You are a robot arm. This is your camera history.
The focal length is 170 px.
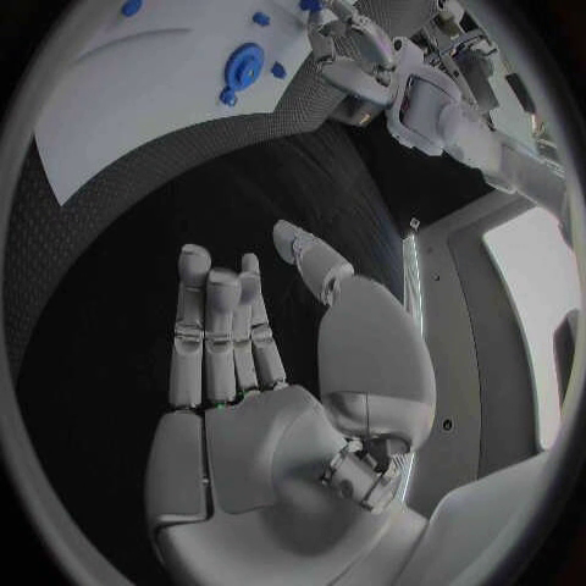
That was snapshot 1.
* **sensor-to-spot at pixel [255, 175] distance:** 82.7 cm
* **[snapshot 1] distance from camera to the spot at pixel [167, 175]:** 19.3 cm
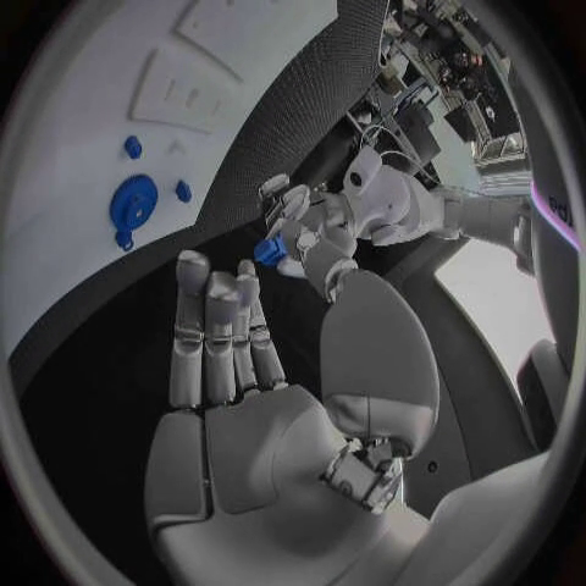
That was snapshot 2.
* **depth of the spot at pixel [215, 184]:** 26.3 cm
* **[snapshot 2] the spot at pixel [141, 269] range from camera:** 22.4 cm
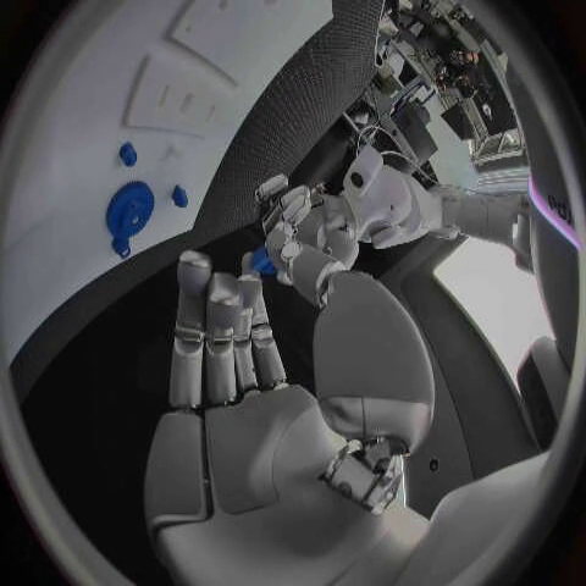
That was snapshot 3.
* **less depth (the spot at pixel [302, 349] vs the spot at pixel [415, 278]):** the spot at pixel [302, 349]
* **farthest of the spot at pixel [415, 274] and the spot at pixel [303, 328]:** the spot at pixel [415, 274]
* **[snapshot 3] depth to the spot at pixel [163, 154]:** 12.2 cm
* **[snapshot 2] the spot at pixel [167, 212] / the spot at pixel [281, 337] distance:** 96.5 cm
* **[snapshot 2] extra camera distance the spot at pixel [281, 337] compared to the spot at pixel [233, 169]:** 81.6 cm
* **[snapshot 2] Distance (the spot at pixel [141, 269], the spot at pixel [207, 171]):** 18.3 cm
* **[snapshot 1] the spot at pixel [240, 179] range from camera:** 75.5 cm
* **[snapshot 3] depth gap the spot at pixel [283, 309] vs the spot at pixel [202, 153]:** 108.1 cm
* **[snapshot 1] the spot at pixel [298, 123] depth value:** 42.3 cm
